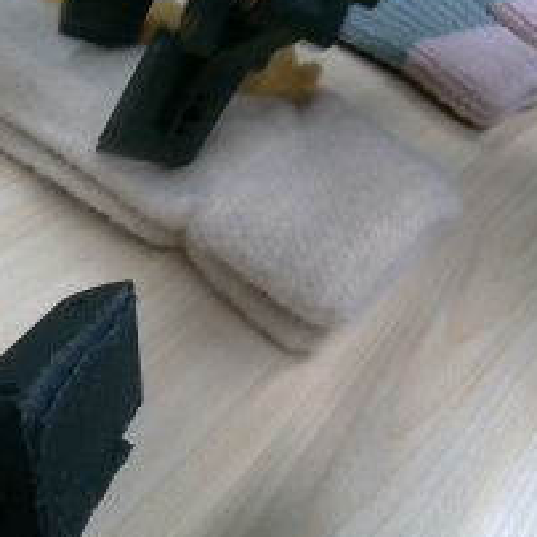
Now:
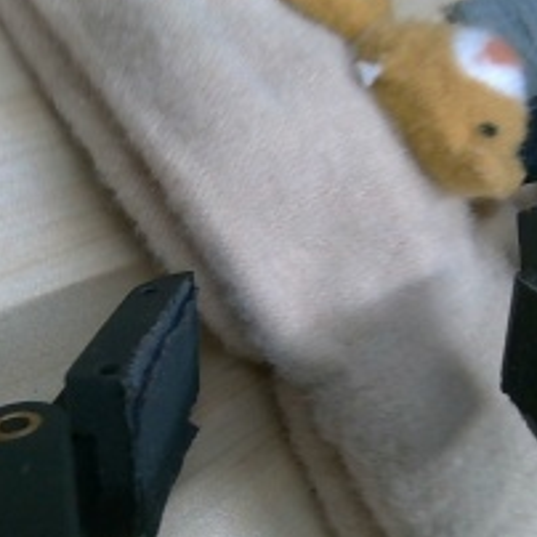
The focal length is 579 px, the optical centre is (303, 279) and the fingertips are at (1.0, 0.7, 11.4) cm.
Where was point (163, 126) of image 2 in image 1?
[53, 124]
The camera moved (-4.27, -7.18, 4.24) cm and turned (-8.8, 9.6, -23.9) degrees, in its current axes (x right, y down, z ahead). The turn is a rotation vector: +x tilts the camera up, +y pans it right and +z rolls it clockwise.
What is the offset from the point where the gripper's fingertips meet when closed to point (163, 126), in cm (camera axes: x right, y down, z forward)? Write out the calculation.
Match in image 1: (53, 124)
Lens distortion: small
With the camera's turn undone = (53, 124) rotated by (8.8, -9.6, 23.9) degrees = (29, -119)
Disparity in y = -119 - 126 = -245 px
Pixels from centre = -119 - 279 = -398 px
Depth = (focal length * move down - pixels from centre * move ahead) / disparity = (579 * (-7.18) - (-398) * 4.24) / (-245) = (-4157.22 - (-1687.52)) / (-245) = -2469.7 / (-245) = 10.1 cm
Right of the camera = (x - centre x) * depth / focal length = (163 - 303) * 10.1 / 579 = -2.4 cm
Down from the camera = (y - centre y) * depth / focal length = (126 - 279) * 10.1 / 579 = -2.7 cm
Offset = (right, down, depth) - fingertips = (-2.4, -2.7, 10.1) - (1.0, 0.7, 11.4) = (-3.4, -3.4, -1.3) cm
If I closed now, would that point be between the fingertips? no
